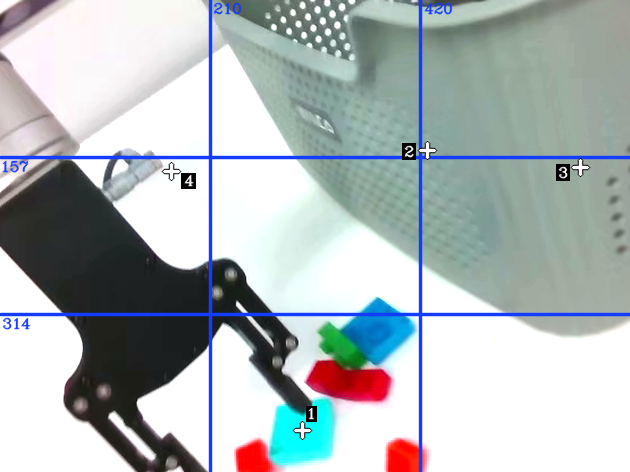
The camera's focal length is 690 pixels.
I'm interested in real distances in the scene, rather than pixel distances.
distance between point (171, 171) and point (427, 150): 39.4 cm.
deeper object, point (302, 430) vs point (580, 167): Point (302, 430).
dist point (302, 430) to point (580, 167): 19.3 cm.
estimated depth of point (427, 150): 29.8 cm.
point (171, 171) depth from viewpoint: 64.5 cm.
